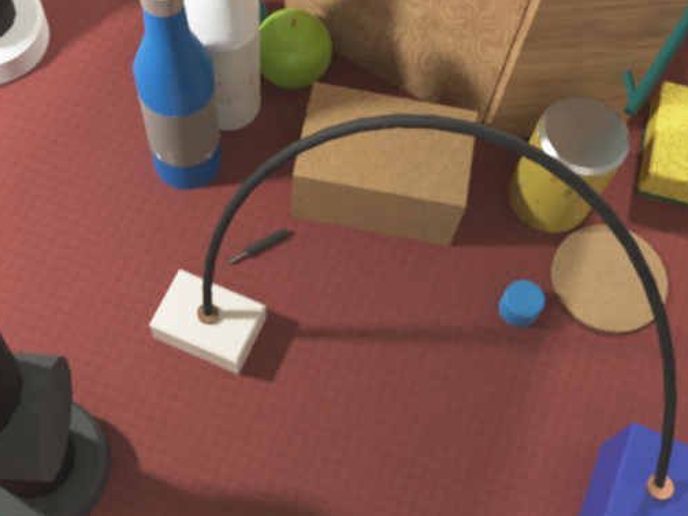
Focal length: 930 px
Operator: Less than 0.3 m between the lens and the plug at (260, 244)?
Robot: Nope.
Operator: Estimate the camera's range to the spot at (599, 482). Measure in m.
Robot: 0.708 m.
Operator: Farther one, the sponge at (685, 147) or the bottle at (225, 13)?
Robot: The sponge.
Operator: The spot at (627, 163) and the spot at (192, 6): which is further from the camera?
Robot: The spot at (627, 163).
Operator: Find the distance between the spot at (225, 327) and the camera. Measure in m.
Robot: 0.738 m.
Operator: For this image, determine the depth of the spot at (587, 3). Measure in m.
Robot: 0.702 m.
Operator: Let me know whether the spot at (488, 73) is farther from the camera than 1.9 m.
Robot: Nope.
